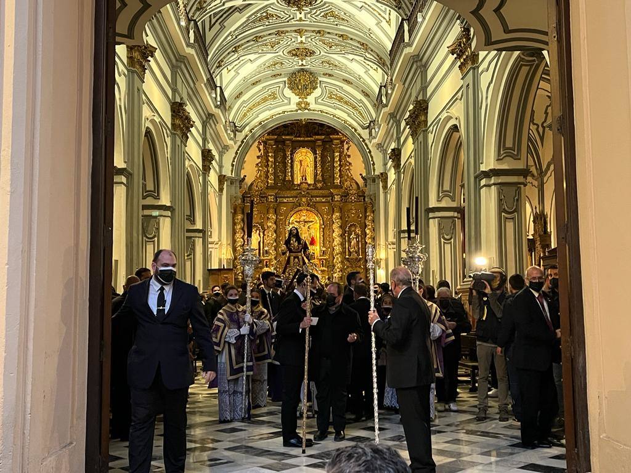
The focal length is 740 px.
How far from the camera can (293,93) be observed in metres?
31.0

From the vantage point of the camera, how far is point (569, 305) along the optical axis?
448 cm

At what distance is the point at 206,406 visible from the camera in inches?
402

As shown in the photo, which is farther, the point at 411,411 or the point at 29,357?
the point at 411,411

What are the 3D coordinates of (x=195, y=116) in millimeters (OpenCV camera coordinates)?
(-3718, -3699, 22828)

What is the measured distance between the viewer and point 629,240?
12.1 ft

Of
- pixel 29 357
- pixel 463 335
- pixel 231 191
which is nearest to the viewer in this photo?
pixel 29 357

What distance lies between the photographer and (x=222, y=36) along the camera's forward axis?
23.1 meters

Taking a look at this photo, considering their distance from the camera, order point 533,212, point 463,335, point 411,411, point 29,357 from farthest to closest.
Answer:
1. point 533,212
2. point 463,335
3. point 411,411
4. point 29,357

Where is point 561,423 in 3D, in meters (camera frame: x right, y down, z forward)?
(2.67, 2.03, 8.03)

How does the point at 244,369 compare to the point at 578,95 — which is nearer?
the point at 578,95

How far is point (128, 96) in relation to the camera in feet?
45.0

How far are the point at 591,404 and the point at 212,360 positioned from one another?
8.48 feet

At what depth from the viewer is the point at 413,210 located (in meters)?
22.2

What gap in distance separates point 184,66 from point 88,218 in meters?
15.7

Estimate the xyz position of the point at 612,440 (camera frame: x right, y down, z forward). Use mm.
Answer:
(1568, 1079, 3908)

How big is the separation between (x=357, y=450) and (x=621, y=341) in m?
2.55

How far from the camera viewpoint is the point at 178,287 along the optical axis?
17.5 feet

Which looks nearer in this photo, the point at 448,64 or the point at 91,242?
the point at 91,242

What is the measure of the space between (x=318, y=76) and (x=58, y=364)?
26.8 m

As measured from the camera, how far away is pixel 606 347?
3982 millimetres

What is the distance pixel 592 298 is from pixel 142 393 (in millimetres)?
3058

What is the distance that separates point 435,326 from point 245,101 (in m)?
23.9
